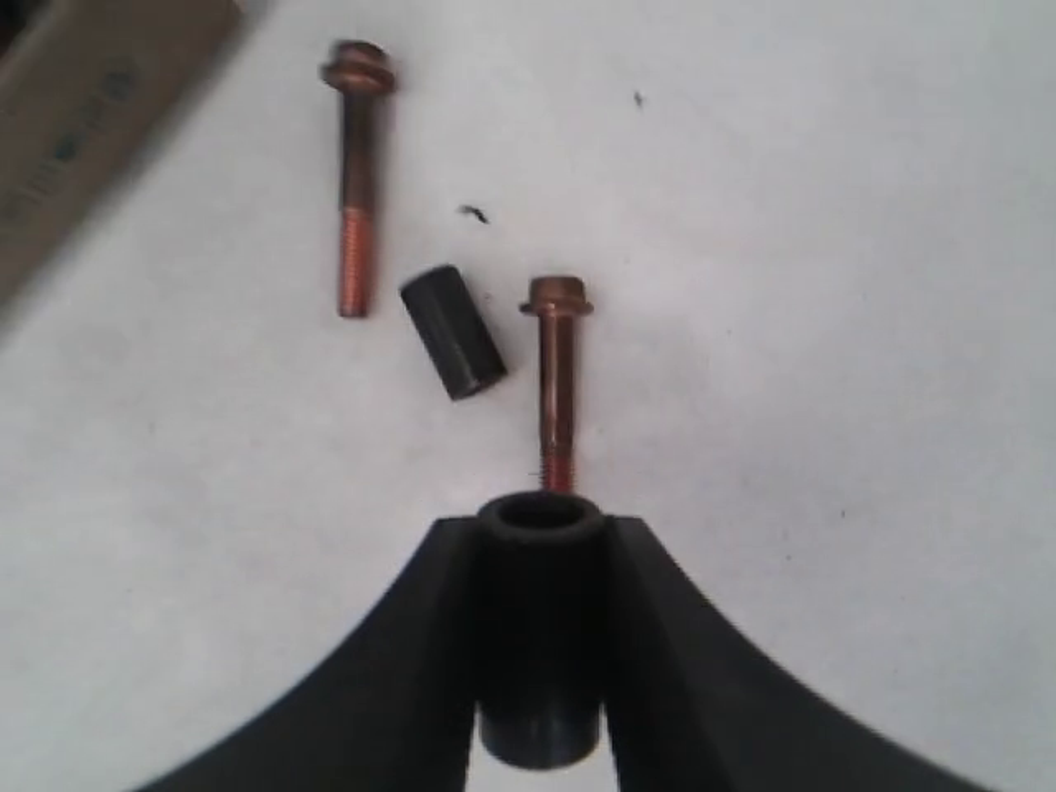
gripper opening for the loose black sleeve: 17 mm
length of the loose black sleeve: 34 mm
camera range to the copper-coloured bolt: 210 mm
